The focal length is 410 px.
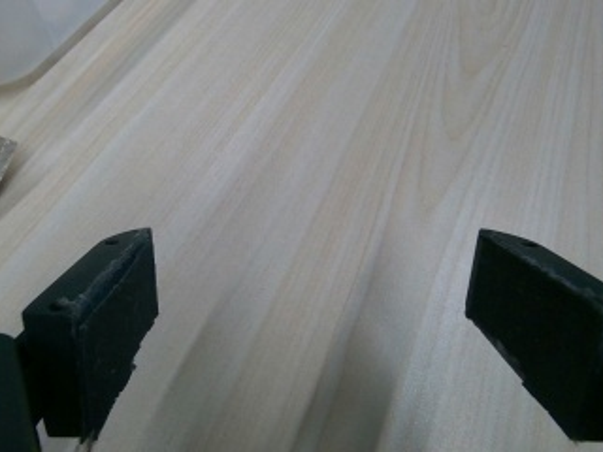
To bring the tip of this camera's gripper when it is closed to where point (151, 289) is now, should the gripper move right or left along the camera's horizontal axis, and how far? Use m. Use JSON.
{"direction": "left", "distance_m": 0.036}

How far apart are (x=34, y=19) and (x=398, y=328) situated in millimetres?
169

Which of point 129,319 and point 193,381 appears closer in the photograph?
point 129,319

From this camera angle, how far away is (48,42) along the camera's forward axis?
154 mm

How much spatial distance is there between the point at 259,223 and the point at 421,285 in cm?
5.9

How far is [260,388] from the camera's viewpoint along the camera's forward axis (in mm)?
118

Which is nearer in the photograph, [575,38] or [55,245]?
[55,245]

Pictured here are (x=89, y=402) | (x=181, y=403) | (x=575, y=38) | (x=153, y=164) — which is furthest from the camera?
(x=575, y=38)

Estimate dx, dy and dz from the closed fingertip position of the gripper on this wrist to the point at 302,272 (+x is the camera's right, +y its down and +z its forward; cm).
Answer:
(-0.3, 0.8, 2.3)

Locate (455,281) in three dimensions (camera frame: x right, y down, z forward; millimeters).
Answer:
(52, 19, 143)

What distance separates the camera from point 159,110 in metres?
0.161

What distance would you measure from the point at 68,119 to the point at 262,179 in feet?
0.262

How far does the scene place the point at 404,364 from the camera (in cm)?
12.7

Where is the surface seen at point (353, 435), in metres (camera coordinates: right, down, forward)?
(0.014, 0.059, 0.116)

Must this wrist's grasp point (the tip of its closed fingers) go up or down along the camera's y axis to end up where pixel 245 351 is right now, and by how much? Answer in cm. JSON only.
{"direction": "down", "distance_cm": 3.0}

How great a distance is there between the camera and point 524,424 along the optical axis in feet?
0.404

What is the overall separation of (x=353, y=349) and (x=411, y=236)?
0.047 meters

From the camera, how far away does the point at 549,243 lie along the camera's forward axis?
0.508 feet

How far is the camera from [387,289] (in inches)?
5.44

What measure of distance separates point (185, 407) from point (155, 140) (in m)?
0.097

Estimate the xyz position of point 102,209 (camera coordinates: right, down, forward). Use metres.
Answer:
(-0.069, -0.006, 0.138)

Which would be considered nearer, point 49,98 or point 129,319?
point 129,319

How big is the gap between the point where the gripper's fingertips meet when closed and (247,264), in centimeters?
3.0

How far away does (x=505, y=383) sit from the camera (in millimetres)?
128

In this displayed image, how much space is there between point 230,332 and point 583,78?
0.671ft

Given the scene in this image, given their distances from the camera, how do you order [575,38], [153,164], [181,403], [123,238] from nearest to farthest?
[123,238] → [181,403] → [153,164] → [575,38]

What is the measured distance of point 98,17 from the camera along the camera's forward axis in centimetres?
18.0
